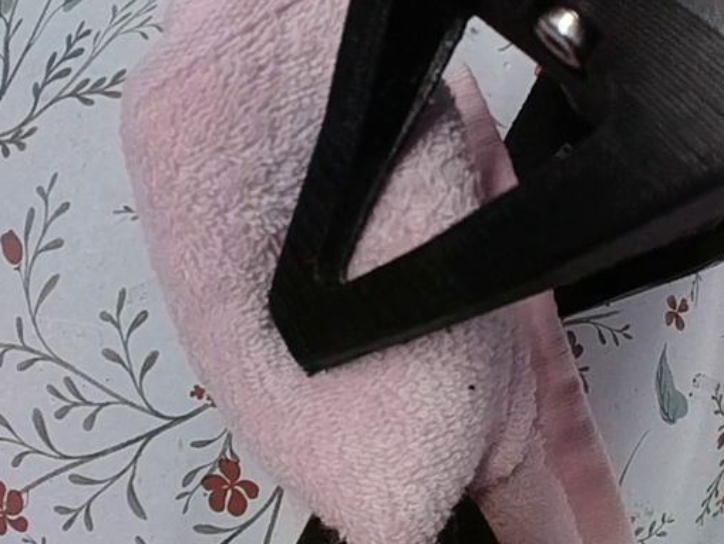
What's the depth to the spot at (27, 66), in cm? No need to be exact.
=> I'd say 12 centimeters.
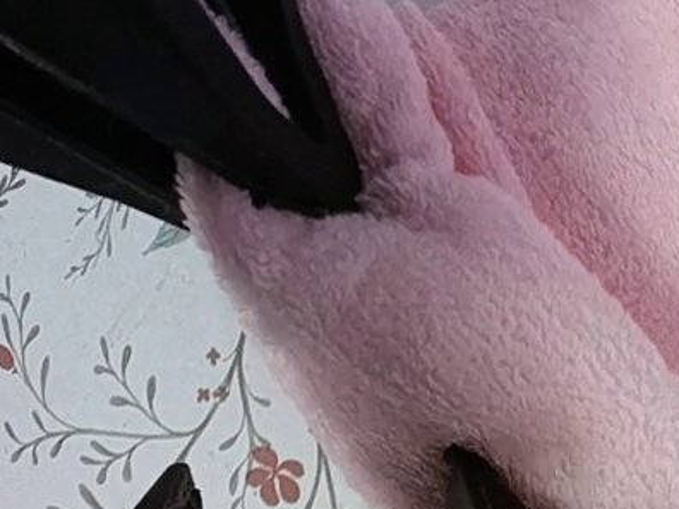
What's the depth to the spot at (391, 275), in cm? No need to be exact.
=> I'd say 9 centimeters.
